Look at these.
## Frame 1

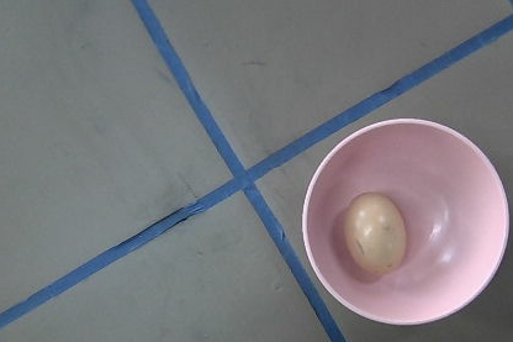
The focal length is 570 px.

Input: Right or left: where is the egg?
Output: Right.
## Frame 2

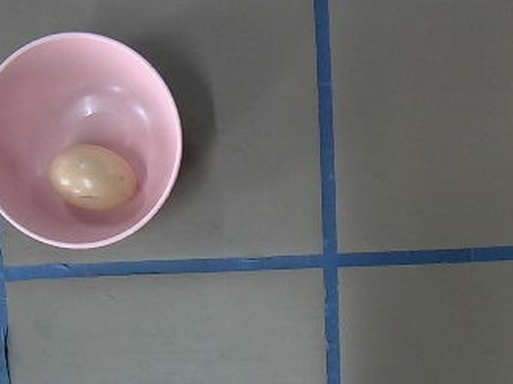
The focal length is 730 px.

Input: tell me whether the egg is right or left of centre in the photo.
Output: Left.
